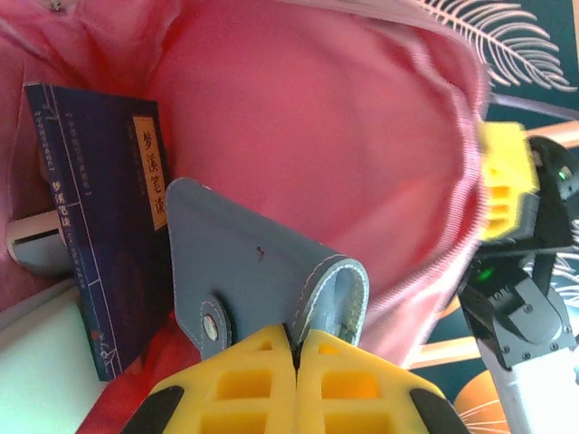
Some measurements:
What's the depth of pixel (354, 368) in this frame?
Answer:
7.1 centimeters.
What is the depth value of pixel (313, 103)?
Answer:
18.3 centimeters.
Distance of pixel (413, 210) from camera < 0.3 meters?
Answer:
Yep.
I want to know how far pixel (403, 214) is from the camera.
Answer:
15.3 centimeters.
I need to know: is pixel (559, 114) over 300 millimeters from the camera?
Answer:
Yep.
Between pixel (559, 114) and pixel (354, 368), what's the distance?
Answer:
71.3 centimeters.
